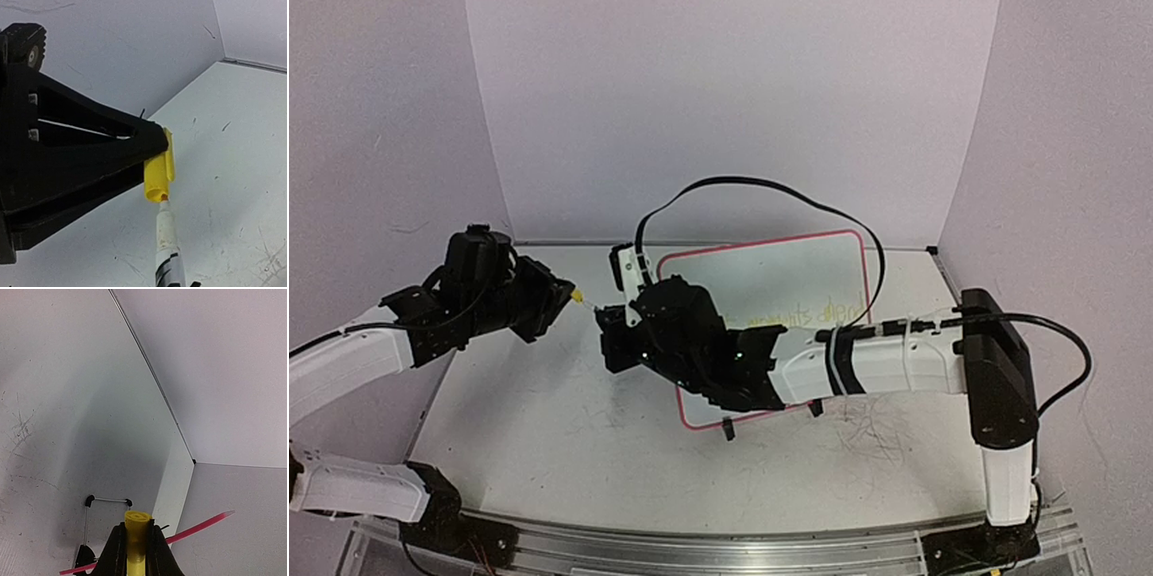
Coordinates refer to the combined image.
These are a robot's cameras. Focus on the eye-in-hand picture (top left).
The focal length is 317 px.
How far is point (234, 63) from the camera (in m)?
0.701
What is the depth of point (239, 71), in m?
0.651
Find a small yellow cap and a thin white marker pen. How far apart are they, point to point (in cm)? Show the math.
Small yellow cap: at (157, 178), depth ~ 14.7 cm
Thin white marker pen: at (168, 266), depth ~ 10.2 cm
Offset in the image plane ~ 2.6 cm
Depth offset = 14.7 - 10.2 = 4.5 cm
Total distance = sqrt(offset in the image plane**2 + depth offset**2) = sqrt(2.6**2 + 4.5**2) = 5.2 cm
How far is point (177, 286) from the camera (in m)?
0.093
